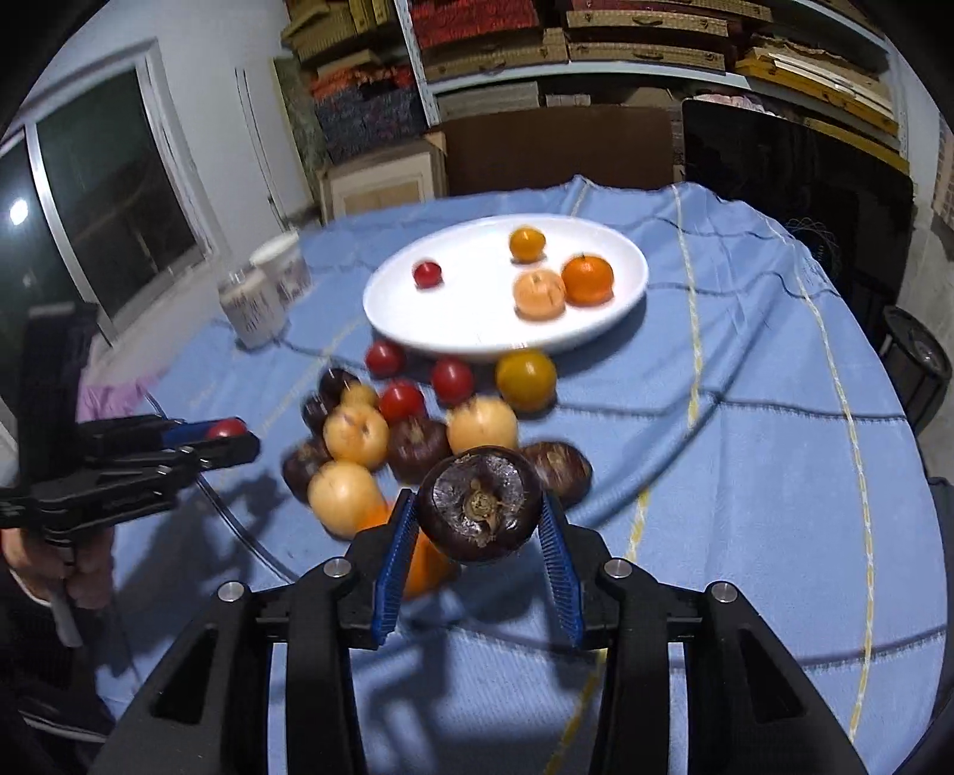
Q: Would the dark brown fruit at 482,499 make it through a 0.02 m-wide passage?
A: Nope
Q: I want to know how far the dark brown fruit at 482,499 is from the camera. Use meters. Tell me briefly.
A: Its depth is about 0.111 m.
